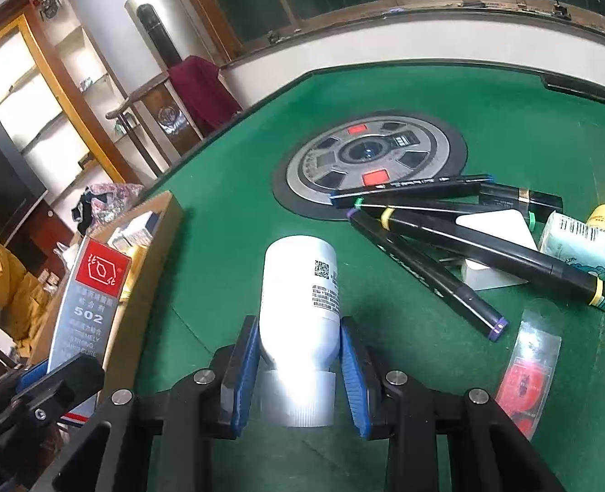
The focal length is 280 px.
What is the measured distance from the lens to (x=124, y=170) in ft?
5.511

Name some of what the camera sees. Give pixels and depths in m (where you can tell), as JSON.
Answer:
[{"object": "markers", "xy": [473, 251], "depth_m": 0.135}, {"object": "red packet", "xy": [528, 375]}, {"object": "white block", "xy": [501, 234]}, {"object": "white bottle", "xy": [301, 296], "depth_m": 0.108}]

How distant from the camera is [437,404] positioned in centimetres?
6.7

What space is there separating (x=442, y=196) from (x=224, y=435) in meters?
0.221

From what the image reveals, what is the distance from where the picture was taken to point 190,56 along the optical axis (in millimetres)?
965

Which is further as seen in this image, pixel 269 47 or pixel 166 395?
pixel 269 47

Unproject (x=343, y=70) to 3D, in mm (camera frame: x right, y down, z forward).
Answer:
(111, -470, 642)

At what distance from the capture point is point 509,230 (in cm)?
14.1

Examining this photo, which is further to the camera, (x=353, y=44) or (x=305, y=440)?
(x=353, y=44)

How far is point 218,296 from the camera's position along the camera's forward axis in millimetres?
233

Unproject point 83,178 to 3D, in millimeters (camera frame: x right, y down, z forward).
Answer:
(-1575, -499, 1532)

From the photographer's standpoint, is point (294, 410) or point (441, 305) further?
point (441, 305)

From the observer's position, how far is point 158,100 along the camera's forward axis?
0.992 metres

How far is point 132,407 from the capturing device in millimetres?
57

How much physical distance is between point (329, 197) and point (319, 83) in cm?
51.0

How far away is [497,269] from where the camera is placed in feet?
0.420

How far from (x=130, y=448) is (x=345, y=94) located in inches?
22.50
